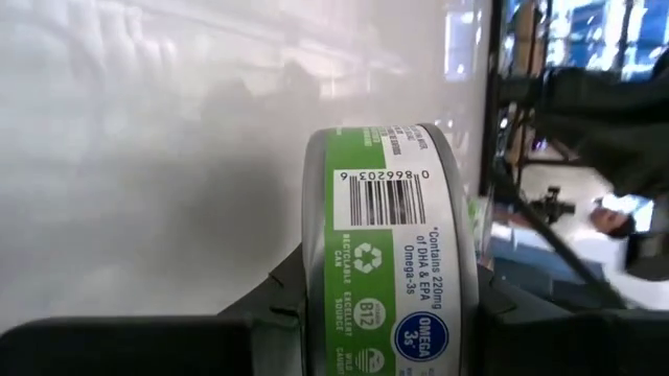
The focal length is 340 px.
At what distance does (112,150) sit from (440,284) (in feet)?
0.245

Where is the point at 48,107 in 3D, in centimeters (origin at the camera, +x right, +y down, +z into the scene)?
(-5.5, -1.6, 6.4)

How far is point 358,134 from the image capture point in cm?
8.2

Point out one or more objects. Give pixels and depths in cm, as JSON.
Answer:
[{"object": "can", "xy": [383, 251], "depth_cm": 6.3}]

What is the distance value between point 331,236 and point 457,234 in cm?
2.4

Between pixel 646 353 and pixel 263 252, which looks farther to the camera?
pixel 263 252

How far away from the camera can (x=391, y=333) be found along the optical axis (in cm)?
6.2

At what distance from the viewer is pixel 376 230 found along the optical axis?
0.212 feet

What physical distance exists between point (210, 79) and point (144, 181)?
33mm

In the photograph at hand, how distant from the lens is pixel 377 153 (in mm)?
76

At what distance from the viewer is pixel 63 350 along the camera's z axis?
0.036 m

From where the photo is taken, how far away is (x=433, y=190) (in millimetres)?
69

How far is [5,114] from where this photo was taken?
0.194ft

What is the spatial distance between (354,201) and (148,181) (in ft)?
0.171

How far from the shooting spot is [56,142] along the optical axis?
0.066 meters

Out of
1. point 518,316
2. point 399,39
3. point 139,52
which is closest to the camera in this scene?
point 518,316

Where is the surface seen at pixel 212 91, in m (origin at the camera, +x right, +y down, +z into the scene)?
(-0.035, -0.028, 0.095)

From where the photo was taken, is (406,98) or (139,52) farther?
(406,98)
